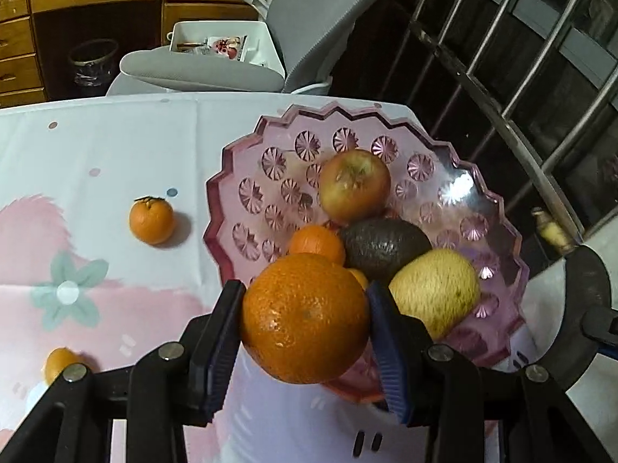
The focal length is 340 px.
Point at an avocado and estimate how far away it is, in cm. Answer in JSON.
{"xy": [379, 245], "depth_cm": 25.6}
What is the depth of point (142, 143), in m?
0.330
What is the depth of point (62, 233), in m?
0.245
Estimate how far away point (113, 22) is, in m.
1.162
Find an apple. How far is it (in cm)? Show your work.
Pixel: (355, 178)
Edge pixels: (318, 196), (389, 174)
Size in the image = sqrt((389 - 318)^2 + (196 - 174)^2) = 74 px
True size ≈ 6.4 cm
Distance = focal length * true size / size in the image = 340 * 6.4 / 74 = 29.4 cm
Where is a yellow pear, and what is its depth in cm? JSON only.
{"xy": [437, 288], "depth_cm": 20.4}
